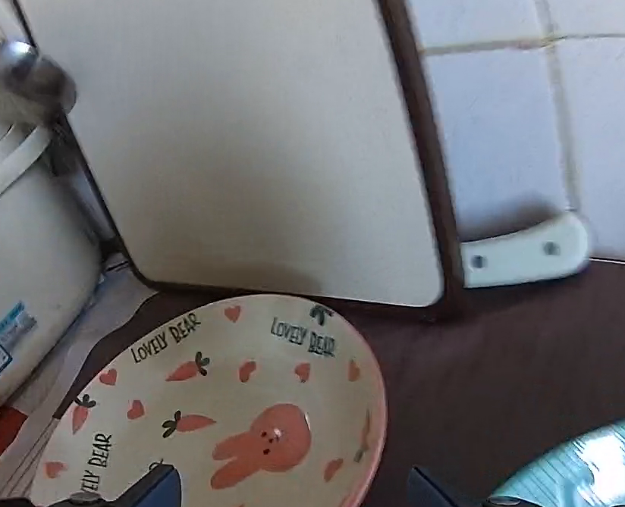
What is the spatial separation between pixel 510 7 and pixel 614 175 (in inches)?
3.98

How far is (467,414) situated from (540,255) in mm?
94

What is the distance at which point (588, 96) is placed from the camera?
9.80 inches

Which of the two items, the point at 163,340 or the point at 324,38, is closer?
the point at 324,38

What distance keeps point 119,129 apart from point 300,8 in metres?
0.17

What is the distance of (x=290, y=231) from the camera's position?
327mm

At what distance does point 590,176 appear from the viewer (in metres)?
0.28

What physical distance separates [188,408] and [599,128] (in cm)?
27.1

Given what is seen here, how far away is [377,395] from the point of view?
0.23 meters

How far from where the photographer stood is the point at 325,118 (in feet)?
0.90

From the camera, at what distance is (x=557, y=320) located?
266 mm

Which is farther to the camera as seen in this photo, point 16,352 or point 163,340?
point 16,352

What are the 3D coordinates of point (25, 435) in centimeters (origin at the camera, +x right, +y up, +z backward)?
(-20.5, -12.4, -35.0)

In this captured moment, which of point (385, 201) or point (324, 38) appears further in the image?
point (385, 201)

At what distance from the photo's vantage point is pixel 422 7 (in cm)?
26.5

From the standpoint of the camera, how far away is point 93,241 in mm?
473

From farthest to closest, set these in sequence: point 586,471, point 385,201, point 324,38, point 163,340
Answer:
point 163,340
point 385,201
point 324,38
point 586,471

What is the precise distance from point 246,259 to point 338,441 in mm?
152

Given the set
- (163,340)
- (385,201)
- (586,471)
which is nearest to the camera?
(586,471)

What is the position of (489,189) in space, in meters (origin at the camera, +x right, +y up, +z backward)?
(0.101, 0.039, -0.313)

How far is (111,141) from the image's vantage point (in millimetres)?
375

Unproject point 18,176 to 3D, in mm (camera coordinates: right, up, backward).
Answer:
(-216, 65, -378)

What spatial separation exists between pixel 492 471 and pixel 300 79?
0.658ft
